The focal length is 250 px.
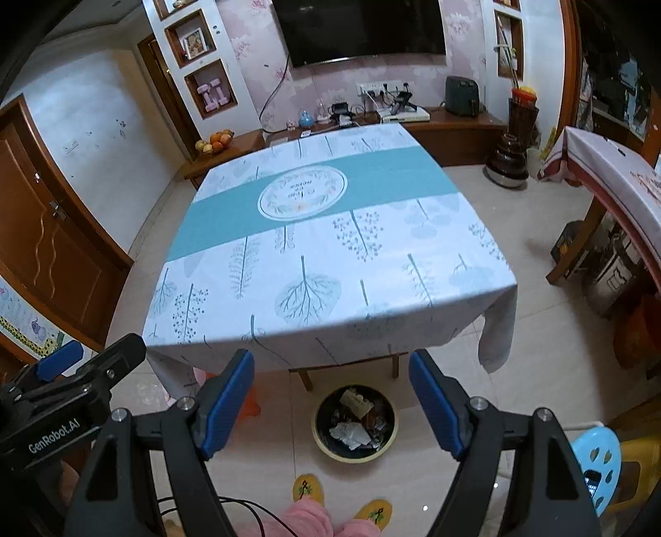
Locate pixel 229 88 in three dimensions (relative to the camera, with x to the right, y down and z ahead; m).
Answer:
(-0.686, -1.324, 1.219)

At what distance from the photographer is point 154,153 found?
209.5cm

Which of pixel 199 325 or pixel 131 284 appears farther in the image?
pixel 131 284

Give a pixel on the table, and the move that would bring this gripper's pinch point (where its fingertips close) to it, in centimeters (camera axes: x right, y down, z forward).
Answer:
(331,256), offset (-0.2, -8.0, 26.8)

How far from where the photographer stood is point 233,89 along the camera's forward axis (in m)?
1.229

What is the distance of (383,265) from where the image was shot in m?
0.367

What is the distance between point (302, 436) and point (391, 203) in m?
0.839

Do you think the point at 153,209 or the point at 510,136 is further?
the point at 153,209

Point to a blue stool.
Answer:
(597, 459)

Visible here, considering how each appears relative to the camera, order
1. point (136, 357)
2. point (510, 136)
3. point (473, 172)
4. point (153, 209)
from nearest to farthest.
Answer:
point (136, 357)
point (510, 136)
point (473, 172)
point (153, 209)

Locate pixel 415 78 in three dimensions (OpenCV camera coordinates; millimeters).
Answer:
(610, -1502, 1309)

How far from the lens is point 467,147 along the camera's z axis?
4.621 ft

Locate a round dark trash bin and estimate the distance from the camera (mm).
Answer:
(354, 426), 700 mm

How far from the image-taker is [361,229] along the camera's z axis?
0.418 meters

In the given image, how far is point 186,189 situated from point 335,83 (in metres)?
1.922

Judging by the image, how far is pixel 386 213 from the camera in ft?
1.411

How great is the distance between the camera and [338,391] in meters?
0.686

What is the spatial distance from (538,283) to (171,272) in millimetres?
1449

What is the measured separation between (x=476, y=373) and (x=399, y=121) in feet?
4.878

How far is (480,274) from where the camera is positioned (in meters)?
0.323
